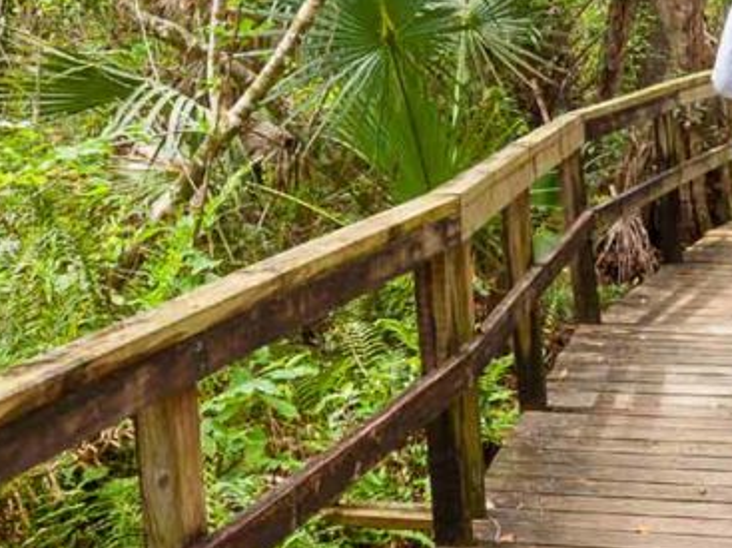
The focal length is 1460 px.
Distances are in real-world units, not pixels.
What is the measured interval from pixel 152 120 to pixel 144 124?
42 millimetres

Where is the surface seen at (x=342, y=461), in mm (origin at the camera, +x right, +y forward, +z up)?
(-61, 3651, -458)

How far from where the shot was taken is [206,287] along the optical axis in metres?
3.14

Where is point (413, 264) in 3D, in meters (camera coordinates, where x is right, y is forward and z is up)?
(0.14, 4.23, 0.03)

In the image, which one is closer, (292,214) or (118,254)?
(118,254)

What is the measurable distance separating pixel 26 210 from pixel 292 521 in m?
2.84

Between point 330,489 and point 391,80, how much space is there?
338 centimetres

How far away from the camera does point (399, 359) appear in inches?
256

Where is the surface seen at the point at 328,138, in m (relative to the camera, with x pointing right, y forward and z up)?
(-0.20, 7.73, 0.72)

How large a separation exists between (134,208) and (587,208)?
6.99ft

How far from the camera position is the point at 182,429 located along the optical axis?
9.61ft

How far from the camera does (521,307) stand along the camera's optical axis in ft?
17.6

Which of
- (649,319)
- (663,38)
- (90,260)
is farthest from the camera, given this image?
(663,38)

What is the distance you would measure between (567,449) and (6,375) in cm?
329

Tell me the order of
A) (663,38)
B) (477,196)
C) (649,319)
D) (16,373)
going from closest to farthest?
(16,373), (477,196), (649,319), (663,38)

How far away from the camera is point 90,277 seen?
5.34 meters

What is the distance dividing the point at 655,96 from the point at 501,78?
0.91 meters

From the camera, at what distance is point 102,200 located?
6.28 m

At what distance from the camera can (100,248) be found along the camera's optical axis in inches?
230

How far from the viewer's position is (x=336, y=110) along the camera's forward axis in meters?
6.81

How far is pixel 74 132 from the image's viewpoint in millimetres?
7953

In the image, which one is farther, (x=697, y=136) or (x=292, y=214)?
(x=697, y=136)

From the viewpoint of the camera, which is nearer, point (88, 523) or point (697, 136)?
point (88, 523)
